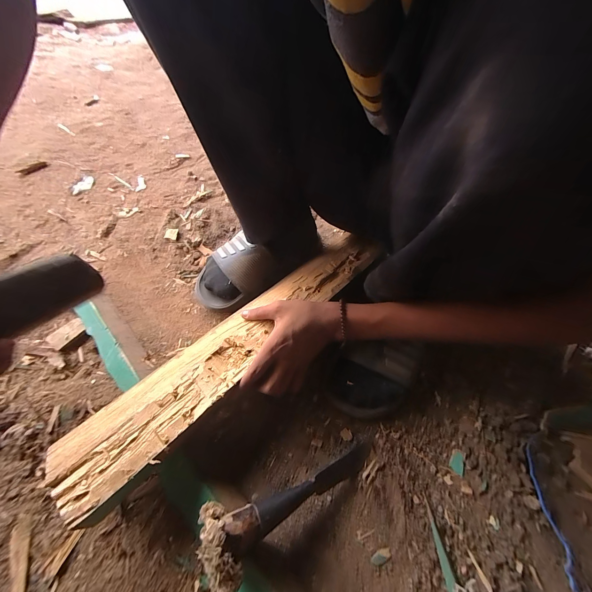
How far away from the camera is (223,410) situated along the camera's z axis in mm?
348

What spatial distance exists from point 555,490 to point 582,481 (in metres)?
0.041

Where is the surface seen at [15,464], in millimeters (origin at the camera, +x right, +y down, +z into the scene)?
(-321, 193, 300)

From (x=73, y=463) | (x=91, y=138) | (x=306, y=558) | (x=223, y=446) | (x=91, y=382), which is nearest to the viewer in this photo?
(x=73, y=463)

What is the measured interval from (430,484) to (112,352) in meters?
0.447

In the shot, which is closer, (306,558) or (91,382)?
(306,558)

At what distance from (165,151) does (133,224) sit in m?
0.309

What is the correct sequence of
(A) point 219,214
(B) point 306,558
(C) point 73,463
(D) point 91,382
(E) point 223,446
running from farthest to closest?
(A) point 219,214 > (D) point 91,382 > (E) point 223,446 > (B) point 306,558 > (C) point 73,463

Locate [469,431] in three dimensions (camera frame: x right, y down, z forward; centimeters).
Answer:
(22.4, 17.5, 33.8)

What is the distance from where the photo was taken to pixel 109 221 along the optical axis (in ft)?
1.811

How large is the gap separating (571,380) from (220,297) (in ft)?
1.772

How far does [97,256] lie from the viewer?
493 millimetres

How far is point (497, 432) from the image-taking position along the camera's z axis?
1.100 ft

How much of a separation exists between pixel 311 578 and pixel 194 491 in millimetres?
147

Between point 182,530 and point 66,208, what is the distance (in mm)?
647

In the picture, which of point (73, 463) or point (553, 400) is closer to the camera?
point (73, 463)

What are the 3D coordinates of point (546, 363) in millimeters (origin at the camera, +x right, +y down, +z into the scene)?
(374, 101, 391)

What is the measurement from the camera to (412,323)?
0.298 metres

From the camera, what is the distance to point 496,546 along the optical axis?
0.271 metres

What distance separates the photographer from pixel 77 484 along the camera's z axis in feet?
0.766

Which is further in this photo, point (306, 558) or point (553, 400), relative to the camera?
point (553, 400)

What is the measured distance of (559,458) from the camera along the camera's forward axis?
340mm

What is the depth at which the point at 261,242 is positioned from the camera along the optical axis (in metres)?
0.400
